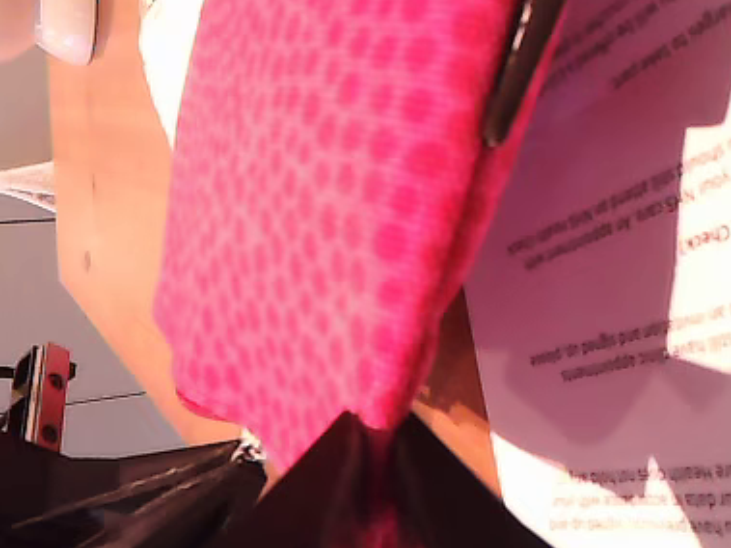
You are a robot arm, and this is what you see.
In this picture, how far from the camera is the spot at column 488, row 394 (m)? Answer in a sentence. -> The spot at column 488, row 394 has a depth from the camera of 0.211 m.
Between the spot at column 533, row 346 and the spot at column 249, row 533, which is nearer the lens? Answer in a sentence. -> Depth-wise, of the spot at column 249, row 533 and the spot at column 533, row 346, the nearer is the spot at column 249, row 533.
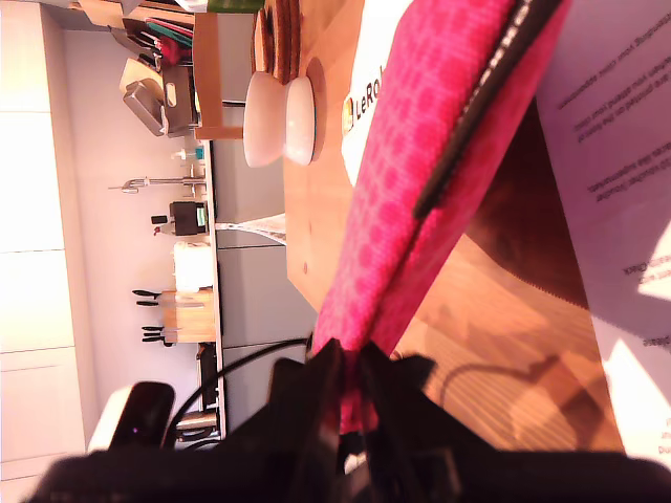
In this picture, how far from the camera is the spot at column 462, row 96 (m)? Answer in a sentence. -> The spot at column 462, row 96 has a depth from the camera of 0.097 m.
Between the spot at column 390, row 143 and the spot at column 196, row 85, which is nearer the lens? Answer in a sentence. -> Depth-wise, of the spot at column 196, row 85 and the spot at column 390, row 143, the nearer is the spot at column 390, row 143.
